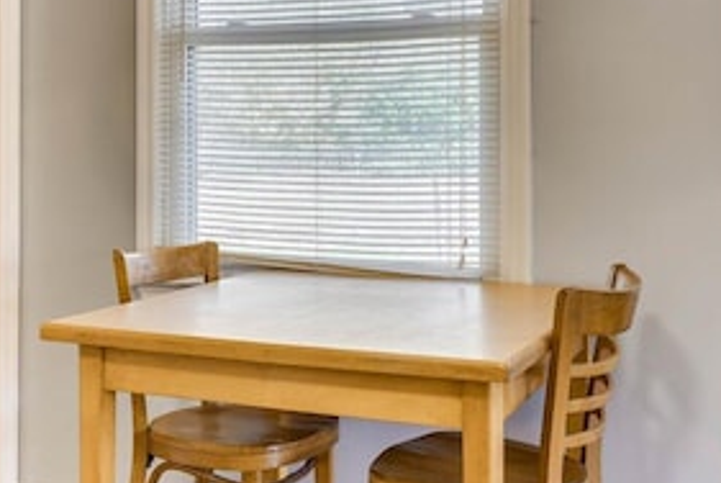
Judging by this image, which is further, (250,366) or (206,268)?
(206,268)

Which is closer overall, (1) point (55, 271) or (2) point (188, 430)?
(2) point (188, 430)

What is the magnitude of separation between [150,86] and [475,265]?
1059 millimetres

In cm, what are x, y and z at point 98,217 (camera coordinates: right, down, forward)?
(-77, -7, 317)

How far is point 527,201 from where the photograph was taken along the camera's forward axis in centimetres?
268

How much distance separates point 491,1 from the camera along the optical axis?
2683mm

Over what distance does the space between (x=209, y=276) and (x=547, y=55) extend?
1.03 m

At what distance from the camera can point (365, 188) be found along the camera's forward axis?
2.87 meters

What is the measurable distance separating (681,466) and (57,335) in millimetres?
1456

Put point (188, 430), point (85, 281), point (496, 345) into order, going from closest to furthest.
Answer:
1. point (496, 345)
2. point (188, 430)
3. point (85, 281)

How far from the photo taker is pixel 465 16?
107 inches

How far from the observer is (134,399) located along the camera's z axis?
2.60 m

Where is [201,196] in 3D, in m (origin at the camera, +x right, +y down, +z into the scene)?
(-0.45, -0.13, 3.06)

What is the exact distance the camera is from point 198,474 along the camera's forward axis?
256 centimetres

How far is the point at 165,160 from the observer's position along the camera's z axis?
3.08 meters

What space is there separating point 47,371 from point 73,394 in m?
0.11

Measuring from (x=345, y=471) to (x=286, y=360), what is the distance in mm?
1052

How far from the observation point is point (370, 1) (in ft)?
9.24

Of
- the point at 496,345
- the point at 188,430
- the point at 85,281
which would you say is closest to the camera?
the point at 496,345

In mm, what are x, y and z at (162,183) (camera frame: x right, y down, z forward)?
(-562, -166, 3077)

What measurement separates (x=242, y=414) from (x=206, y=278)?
41 cm

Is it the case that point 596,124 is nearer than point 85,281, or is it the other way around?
point 596,124

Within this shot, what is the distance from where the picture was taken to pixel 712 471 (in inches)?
102
